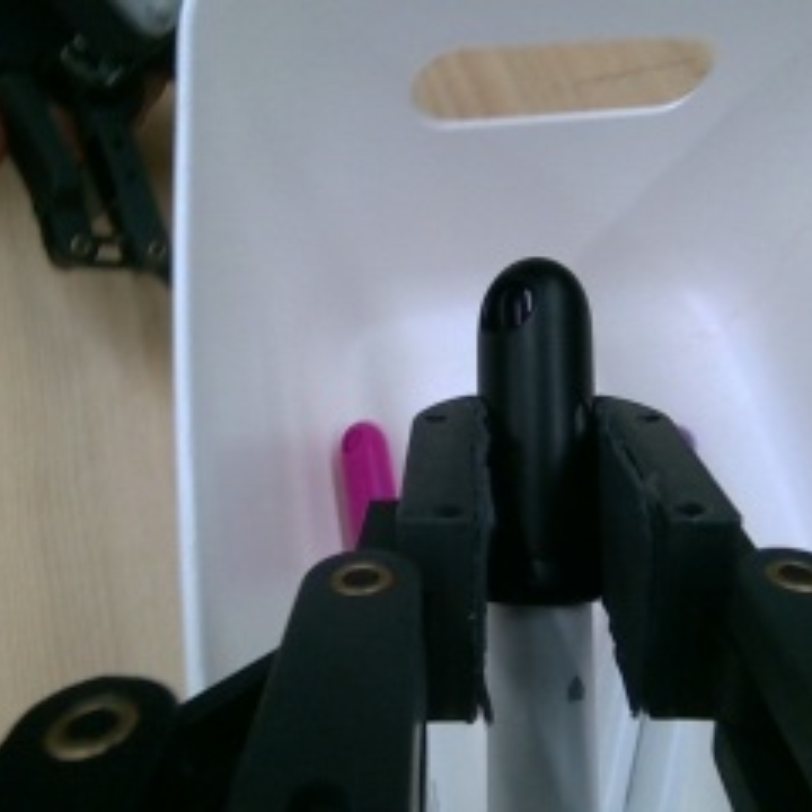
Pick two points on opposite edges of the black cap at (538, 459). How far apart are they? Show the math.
Physical span ≈ 4.7 cm
Endpoints: (529, 258), (546, 603)
Span in the image = √((546 − 529)² + (603 − 258)²) = 345 px
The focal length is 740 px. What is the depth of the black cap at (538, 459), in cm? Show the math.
Distance = focal length × physical span ÷ span in the image = 740 × 4.7 ÷ 345 = 10.1 cm
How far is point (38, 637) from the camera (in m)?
0.223
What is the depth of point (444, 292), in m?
0.264
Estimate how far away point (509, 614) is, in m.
0.092
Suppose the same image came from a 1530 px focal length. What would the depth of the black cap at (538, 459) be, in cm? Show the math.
Distance = focal length × physical span ÷ span in the image = 1530 × 4.7 ÷ 345 = 20.8 cm
